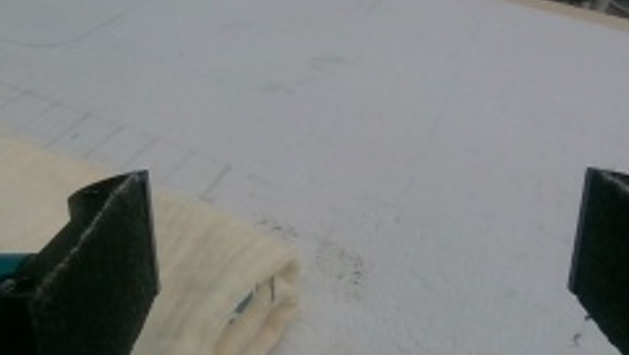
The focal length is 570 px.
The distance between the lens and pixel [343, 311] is 199 mm.
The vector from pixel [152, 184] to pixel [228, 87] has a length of 83 mm.
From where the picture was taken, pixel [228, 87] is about 301 mm away.
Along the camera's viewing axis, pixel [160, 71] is 307 mm out.
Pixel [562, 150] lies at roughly 284 mm from the camera.
